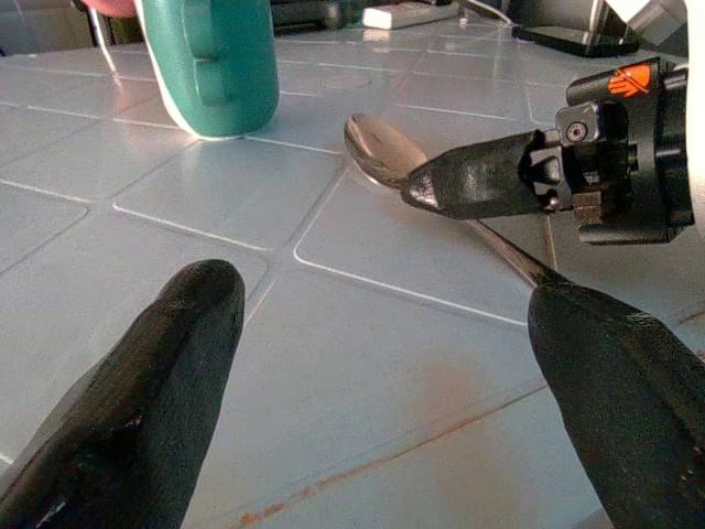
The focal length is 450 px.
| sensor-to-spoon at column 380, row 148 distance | 0.237 m |
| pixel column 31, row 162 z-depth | 0.266 m |
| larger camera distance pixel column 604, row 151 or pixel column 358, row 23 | pixel column 358, row 23 |
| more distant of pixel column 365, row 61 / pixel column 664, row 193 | pixel column 365, row 61 |
